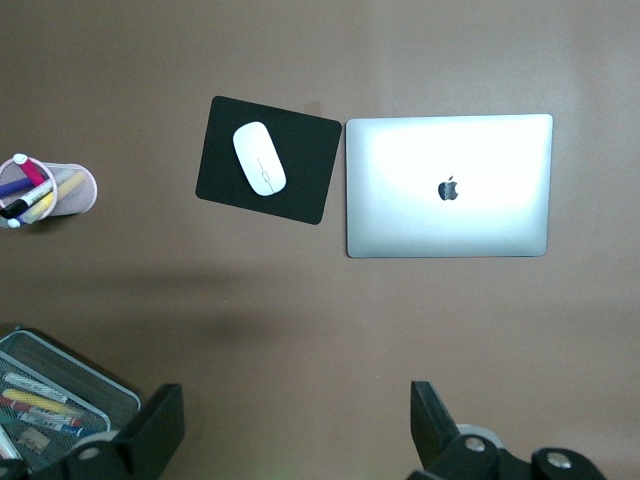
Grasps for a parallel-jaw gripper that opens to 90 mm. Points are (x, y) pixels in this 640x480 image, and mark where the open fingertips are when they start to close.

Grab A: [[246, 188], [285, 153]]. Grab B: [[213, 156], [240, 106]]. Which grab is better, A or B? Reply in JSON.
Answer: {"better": "A", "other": "misses"}

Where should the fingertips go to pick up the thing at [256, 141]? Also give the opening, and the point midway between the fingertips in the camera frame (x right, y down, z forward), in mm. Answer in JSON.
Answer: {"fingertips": [[238, 169], [283, 150]], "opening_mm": 76, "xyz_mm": [-97, -131, 604]}

